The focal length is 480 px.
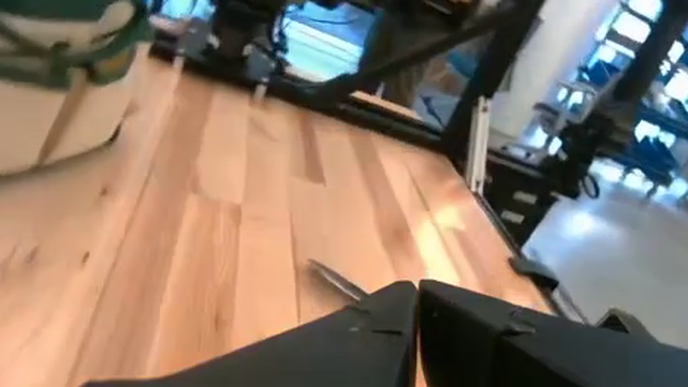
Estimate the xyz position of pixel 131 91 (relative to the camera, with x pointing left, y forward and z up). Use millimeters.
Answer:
(161, 375, 77)

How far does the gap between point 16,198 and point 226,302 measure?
0.154 meters

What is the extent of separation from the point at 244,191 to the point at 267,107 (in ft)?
0.742

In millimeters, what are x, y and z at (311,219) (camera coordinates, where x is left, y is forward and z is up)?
(29, 442, -24)

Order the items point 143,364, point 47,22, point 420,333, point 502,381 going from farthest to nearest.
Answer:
point 47,22 > point 143,364 > point 420,333 > point 502,381

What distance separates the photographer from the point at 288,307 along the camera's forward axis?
331mm

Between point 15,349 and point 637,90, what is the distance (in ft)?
2.897

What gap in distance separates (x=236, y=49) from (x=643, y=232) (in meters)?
4.207

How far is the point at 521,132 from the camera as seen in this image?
3.914 m

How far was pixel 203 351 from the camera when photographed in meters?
0.274

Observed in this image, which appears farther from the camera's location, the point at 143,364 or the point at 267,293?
the point at 267,293

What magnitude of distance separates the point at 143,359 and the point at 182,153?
0.788ft

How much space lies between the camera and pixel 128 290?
29.2 centimetres

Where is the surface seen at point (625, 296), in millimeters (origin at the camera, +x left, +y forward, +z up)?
(-1654, 2648, -606)

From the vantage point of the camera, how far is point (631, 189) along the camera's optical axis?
16.008 feet

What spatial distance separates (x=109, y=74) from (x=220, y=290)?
16.0cm

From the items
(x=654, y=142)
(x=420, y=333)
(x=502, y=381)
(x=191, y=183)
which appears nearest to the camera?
(x=502, y=381)

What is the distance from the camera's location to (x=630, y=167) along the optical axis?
15.091ft

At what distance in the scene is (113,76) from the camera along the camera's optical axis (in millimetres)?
331

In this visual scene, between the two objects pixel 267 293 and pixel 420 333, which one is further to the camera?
pixel 267 293

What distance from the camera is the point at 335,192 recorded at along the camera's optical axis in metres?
0.507

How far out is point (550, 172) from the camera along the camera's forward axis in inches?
32.52

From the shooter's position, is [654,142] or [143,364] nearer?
[143,364]
